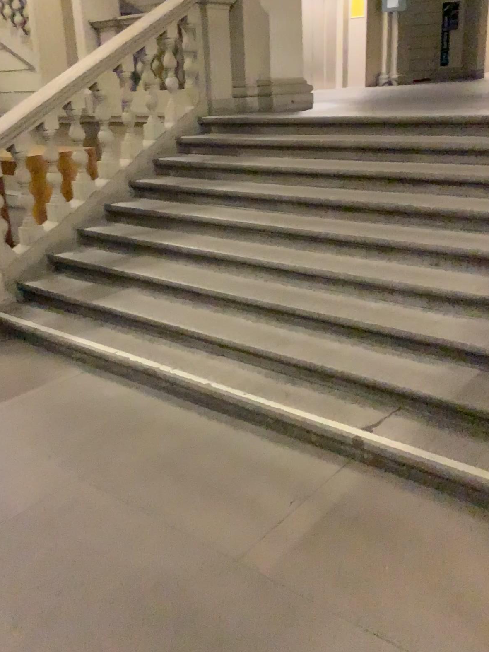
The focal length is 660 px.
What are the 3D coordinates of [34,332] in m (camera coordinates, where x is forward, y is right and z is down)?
(4.39, -1.41, 0.04)

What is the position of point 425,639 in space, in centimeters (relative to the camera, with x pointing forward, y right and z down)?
(205, 55, 95)

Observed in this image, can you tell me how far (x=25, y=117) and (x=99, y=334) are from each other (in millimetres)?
1862

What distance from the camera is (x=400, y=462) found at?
2.87 metres

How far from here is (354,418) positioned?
10.2 feet

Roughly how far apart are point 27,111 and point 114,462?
3007 mm

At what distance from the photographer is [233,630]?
6.87 feet

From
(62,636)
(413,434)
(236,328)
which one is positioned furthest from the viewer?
(236,328)

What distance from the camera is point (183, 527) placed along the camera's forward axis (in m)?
2.57

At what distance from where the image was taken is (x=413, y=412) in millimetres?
3093

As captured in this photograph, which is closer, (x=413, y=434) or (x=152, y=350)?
(x=413, y=434)

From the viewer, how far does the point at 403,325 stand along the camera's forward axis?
3281 millimetres

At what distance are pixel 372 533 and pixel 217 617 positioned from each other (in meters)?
0.69

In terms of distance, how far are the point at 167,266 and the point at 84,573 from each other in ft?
7.92

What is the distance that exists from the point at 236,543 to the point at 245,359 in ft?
4.66

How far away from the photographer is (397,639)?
2.05 meters

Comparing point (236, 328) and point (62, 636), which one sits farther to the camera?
point (236, 328)

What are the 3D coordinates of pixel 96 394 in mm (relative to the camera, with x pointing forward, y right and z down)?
(3706, -835, 383)

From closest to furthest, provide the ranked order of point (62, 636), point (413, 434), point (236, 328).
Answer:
point (62, 636), point (413, 434), point (236, 328)

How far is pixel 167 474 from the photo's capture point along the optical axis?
2922 mm

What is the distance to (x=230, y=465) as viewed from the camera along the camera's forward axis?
298cm

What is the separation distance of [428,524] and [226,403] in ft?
4.10

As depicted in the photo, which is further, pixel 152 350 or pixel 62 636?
pixel 152 350
